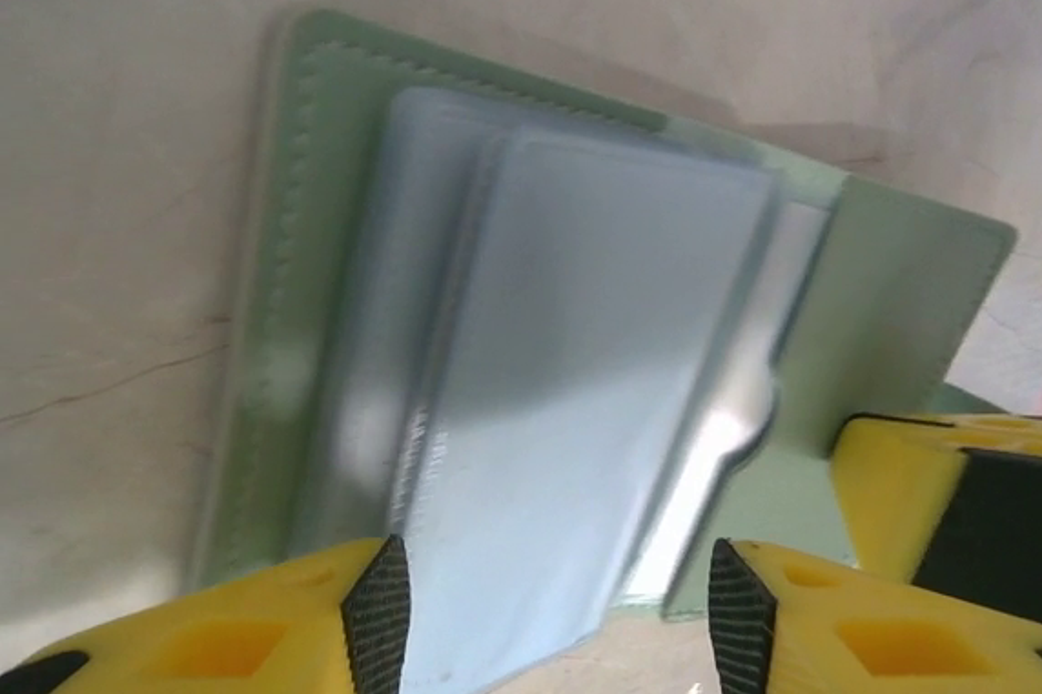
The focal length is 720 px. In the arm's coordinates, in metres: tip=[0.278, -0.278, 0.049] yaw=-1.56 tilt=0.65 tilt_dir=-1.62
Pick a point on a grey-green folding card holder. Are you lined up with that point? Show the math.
Grey-green folding card holder: at (906, 266)
Going straight down, the gripper lands at: (476, 491)
Gap right in the picture ≈ 0.099 m
Gap up in the picture ≈ 0.012 m
Picture right, in the arm's axes = (cos(yaw), sin(yaw)) = (cos(-1.56), sin(-1.56)) = (0.011, -1.000)
Picture up, in the arm's axes = (-sin(yaw), cos(yaw)) = (1.000, 0.011)
Move = gap right * picture right + gap up * picture up = 0.099 * (0.011, -1.000) + 0.012 * (1.000, 0.011) = (0.013, -0.099) m
Goal = tip + move = (0.278, -0.278) + (0.013, -0.099) = (0.291, -0.377) m
Length of the move = sqrt(0.013^2 + (-0.099)^2) = 0.100 m
Lined up (within 0.02 m)? 0.100 >= 0.02, so no
